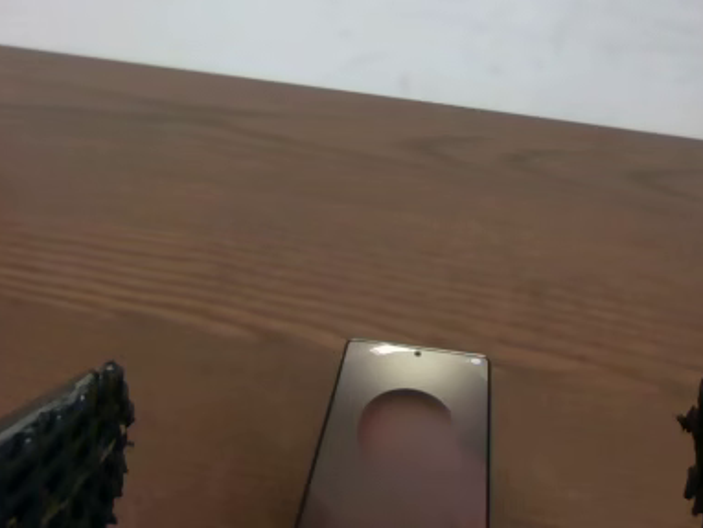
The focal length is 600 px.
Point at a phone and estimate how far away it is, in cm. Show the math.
Position in the image: (403, 451)
Opposite edges: (322, 433), (487, 435)
Size in pixels = √((487 − 322)² + (435 − 433)²) = 165 px
Physical size ≈ 7.8 cm
Distance = focal length × physical size / size in pixels = 600 × 7.8 / 165 = 28.4 cm
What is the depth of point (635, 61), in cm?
58.9
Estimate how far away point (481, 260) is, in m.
0.398
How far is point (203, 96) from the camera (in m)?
0.565
